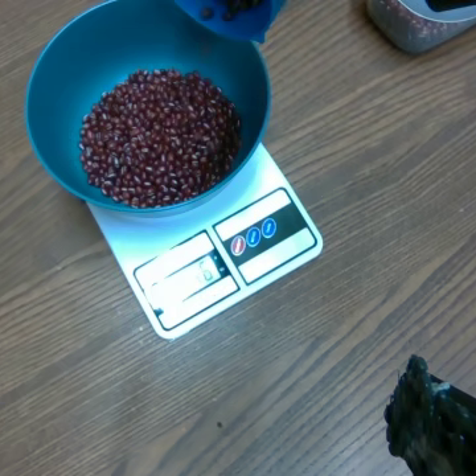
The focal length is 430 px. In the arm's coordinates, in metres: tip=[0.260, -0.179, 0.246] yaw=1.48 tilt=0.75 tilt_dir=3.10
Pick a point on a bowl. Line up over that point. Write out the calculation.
Bowl: at (132, 35)
Where the gripper would land: (209, 375)
Offset right in the image ≈ -0.060 m
Offset up in the image ≈ 0.254 m
Image right, in the arm's axes = (cos(yaw), sin(yaw)) = (cos(1.48), sin(1.48)) = (0.091, 0.996)
Image up, in the arm's axes = (-sin(yaw), cos(yaw)) = (-0.996, 0.091)
Move = offset right × image right + offset up × image up = -0.060 × (0.091, 0.996) + 0.254 × (-0.996, 0.091) = (-0.258, -0.037) m
Goal = tip + move = (0.260, -0.179) + (-0.258, -0.037) = (0.002, -0.216) m
Distance to move = √((-0.258)² + (-0.037)²) = 0.261 m
Lined up before the move (within 0.02 m)? 0.261 ≥ 0.02, so no
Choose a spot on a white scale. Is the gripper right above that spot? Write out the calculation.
White scale: at (200, 257)
Where the gripper would land: (209, 375)
Offset right in the image ≈ -0.007 m
Offset up in the image ≈ 0.090 m
Image right, in the arm's axes = (cos(yaw), sin(yaw)) = (cos(1.48), sin(1.48)) = (0.091, 0.996)
Image up, in the arm's axes = (-sin(yaw), cos(yaw)) = (-0.996, 0.091)
Move = offset right × image right + offset up × image up = -0.007 × (0.091, 0.996) + 0.090 × (-0.996, 0.091) = (-0.090, 0.001) m
Goal = tip + move = (0.260, -0.179) + (-0.090, 0.001) = (0.170, -0.178) m
Distance to move = √((-0.090)² + 0.001²) = 0.090 m
Lined up (within 0.02 m)? 0.090 ≥ 0.02, so no
